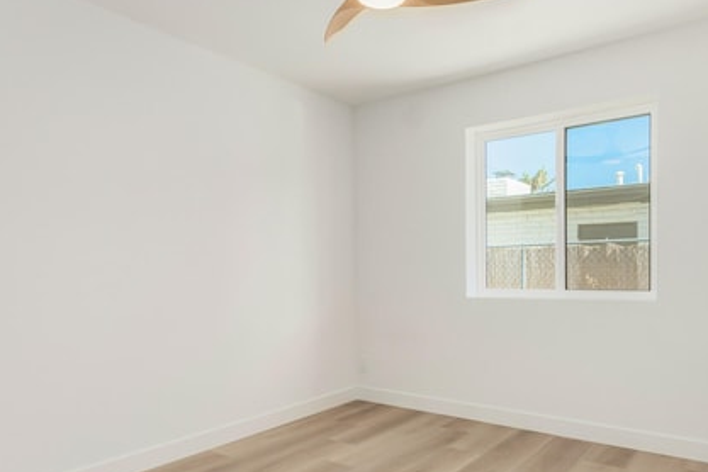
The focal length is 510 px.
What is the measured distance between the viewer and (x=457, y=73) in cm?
367

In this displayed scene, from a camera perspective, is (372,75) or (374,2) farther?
(372,75)

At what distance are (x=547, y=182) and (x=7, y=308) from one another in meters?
3.21

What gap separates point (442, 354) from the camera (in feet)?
12.5

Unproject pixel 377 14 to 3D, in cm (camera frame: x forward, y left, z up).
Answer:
(282, -13, 118)

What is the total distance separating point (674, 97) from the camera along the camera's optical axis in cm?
289

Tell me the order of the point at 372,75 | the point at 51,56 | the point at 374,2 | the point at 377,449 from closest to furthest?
the point at 374,2, the point at 51,56, the point at 377,449, the point at 372,75

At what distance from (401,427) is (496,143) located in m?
2.16

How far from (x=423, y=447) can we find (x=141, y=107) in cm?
257

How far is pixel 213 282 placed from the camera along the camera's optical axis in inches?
128

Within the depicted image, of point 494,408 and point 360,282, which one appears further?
point 360,282

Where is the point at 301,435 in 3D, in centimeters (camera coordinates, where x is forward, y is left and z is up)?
(339, 35, -133)

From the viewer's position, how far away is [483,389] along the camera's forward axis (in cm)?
360

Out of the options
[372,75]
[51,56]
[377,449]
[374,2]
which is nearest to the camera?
[374,2]

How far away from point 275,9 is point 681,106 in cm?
230

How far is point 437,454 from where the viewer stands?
117 inches

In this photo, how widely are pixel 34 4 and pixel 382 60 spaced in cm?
191

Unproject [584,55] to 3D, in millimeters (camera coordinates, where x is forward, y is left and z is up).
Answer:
(3235, -1456, 1131)

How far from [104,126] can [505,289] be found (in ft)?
9.02

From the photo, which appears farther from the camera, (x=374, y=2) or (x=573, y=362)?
(x=573, y=362)

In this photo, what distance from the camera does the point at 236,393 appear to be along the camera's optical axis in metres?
3.36

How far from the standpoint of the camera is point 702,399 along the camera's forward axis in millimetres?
2730

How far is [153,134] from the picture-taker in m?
2.99
